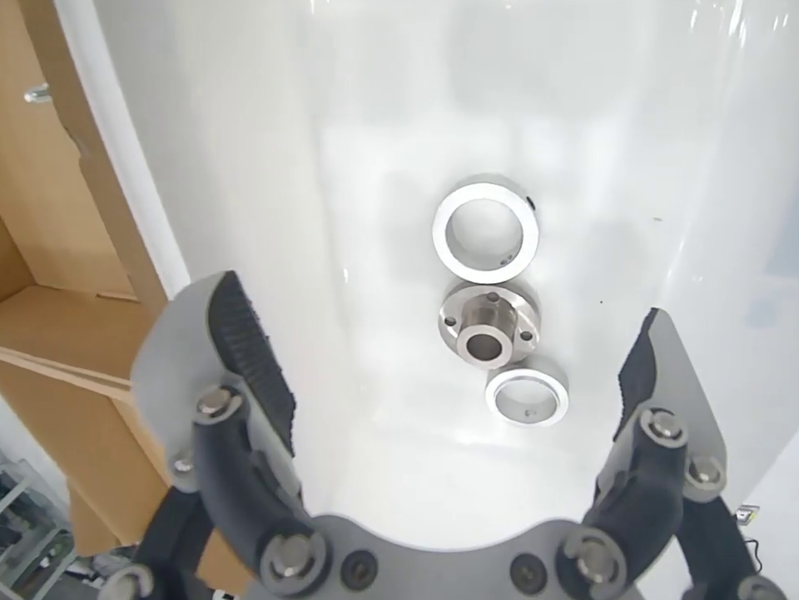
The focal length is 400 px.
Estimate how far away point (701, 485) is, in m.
0.08
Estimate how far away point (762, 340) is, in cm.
19.4
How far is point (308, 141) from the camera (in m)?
0.19
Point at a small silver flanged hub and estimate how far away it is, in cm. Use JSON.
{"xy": [491, 325], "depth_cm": 19.6}
